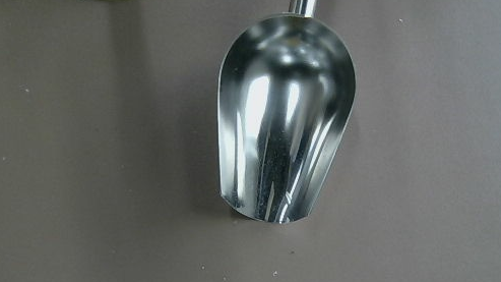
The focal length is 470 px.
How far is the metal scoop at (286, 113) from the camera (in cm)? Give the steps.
Actual span ≈ 14.6 cm
Opposite edges: (286, 13), (286, 222)
Span in pixels = 222 − 13 = 209 px
Distance = focal length × actual span / span in pixels = 470 × 14.6 / 209 = 32.8 cm
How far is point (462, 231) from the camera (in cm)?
36.1
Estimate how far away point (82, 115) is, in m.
0.373
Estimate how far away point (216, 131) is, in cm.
36.9
